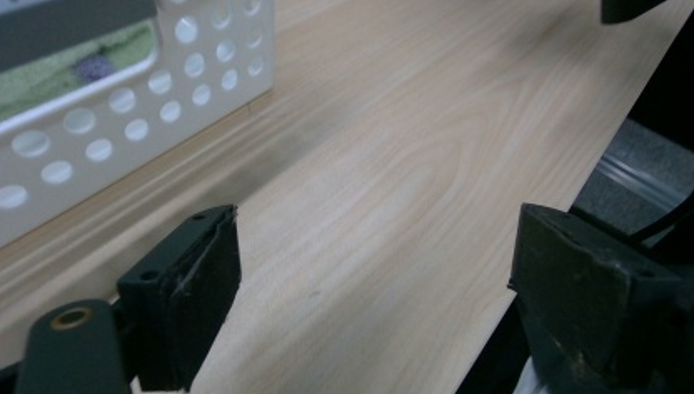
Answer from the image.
the surface at column 176, row 356 observed depth: 6.4 centimetres
the surface at column 427, row 226 camera range: 15.9 centimetres
the surface at column 70, row 124 depth (from camera): 11.9 centimetres
depth to the surface at column 624, row 156: 103.4 centimetres
distance from camera to the surface at column 45, row 80: 15.0 centimetres
which farther the surface at column 609, row 189 vs the surface at column 613, row 298: the surface at column 609, row 189
estimated 3D distance, the surface at column 45, row 80 to the surface at column 70, row 124: 5.2 centimetres
